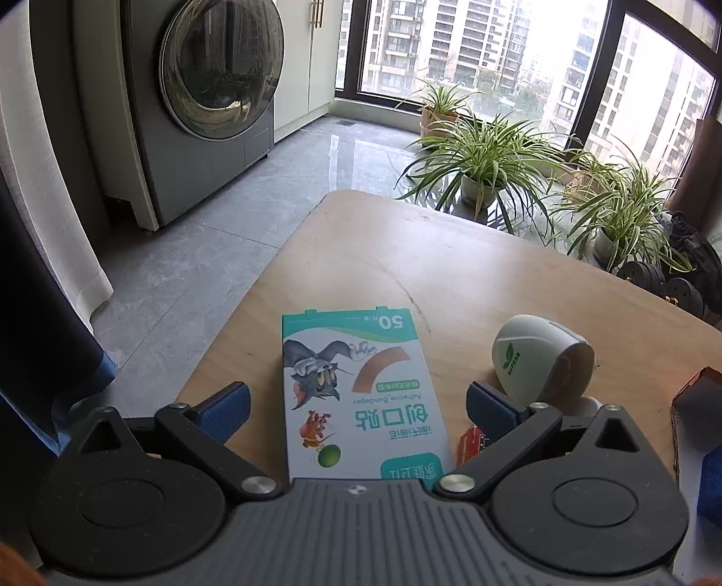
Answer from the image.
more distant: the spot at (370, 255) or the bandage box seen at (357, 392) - the spot at (370, 255)
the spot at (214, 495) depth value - 2.1in
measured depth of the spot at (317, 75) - 48.2in
